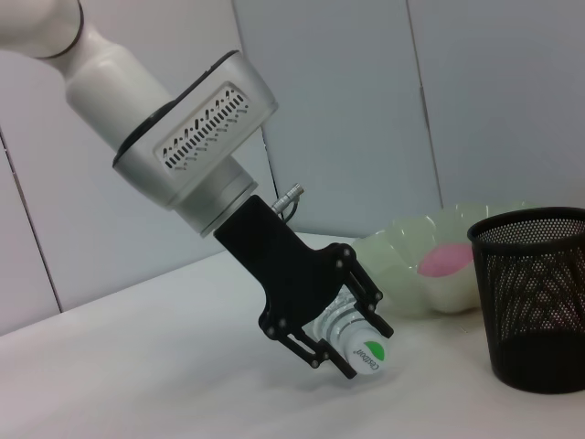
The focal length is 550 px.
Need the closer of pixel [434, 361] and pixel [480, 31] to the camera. Pixel [434, 361].
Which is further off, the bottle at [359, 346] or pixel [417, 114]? Pixel [417, 114].
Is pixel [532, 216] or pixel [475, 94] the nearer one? Pixel [532, 216].
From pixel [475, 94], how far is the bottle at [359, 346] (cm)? Approx. 33.1 cm.
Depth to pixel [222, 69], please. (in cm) Approx. 32.9 cm.
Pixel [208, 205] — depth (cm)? Approx. 36.8 cm.
